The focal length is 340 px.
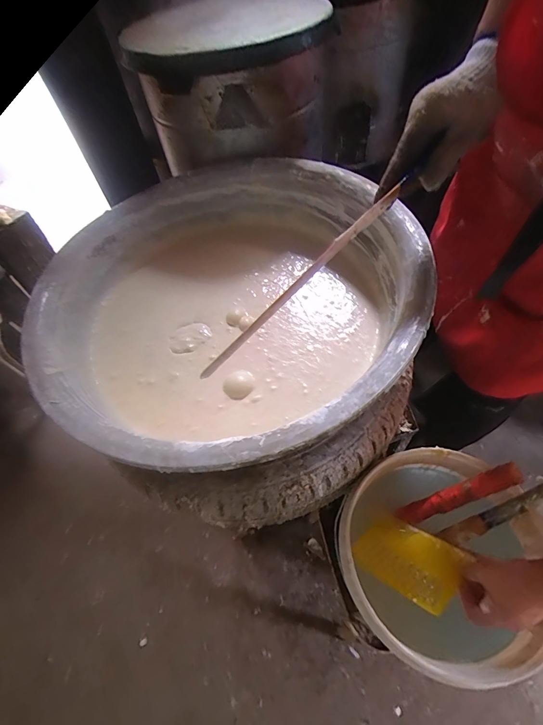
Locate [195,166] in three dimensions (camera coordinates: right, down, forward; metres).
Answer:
(-0.156, -0.401, 0.697)

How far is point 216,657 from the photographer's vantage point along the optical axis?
0.900 meters

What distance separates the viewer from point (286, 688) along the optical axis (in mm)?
830

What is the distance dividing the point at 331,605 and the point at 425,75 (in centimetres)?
153.1

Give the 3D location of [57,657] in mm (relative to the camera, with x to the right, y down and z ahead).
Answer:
(-545, 749, 863)

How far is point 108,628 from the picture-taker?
909 millimetres

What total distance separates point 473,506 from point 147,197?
75.8 centimetres

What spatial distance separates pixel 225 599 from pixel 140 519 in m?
0.340

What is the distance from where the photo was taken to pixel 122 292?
64.5 centimetres

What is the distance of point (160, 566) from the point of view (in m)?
1.004

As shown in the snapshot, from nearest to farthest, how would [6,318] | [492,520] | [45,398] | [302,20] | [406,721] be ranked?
[45,398], [492,520], [302,20], [406,721], [6,318]

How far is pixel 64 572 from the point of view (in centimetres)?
97.5

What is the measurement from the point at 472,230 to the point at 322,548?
872mm

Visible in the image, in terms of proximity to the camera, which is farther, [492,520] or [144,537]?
[144,537]

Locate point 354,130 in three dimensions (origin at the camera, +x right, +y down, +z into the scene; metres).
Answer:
(0.249, -0.698, 1.026)

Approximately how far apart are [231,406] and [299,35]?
61.6cm

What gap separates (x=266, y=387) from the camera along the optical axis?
50.3 cm

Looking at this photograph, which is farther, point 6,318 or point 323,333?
point 6,318

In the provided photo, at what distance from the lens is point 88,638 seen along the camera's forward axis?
2.930 ft

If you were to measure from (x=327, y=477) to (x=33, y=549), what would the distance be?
1047 mm

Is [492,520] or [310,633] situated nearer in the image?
[492,520]

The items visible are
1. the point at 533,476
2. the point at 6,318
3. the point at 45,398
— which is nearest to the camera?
the point at 45,398

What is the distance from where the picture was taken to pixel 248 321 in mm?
563
